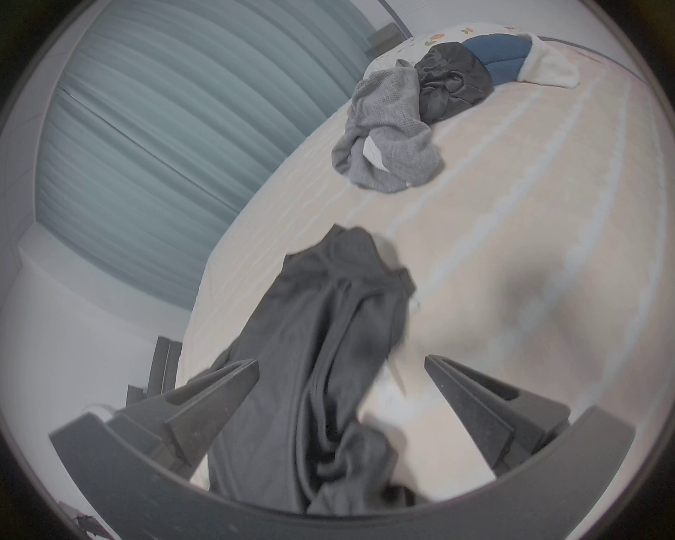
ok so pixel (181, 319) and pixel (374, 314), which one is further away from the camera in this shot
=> pixel (181, 319)
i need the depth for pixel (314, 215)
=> approx. 327 mm
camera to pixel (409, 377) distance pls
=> approx. 121 mm
